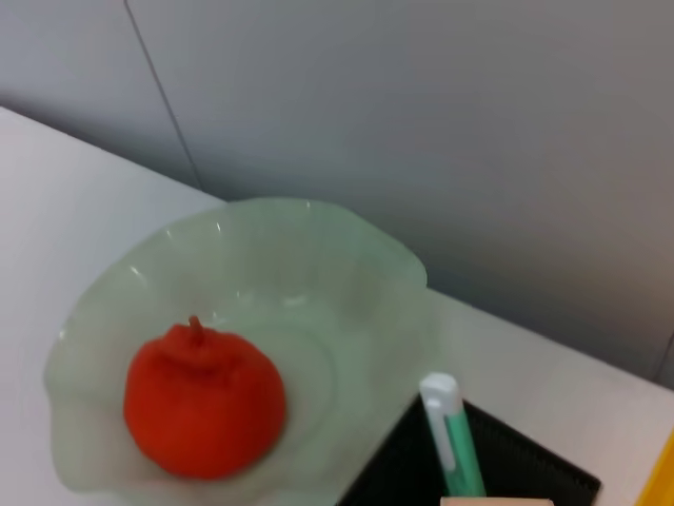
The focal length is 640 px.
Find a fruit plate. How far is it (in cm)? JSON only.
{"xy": [298, 276], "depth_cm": 42.1}
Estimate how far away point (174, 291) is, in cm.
41.2
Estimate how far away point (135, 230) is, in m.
0.502
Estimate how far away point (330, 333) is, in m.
0.405
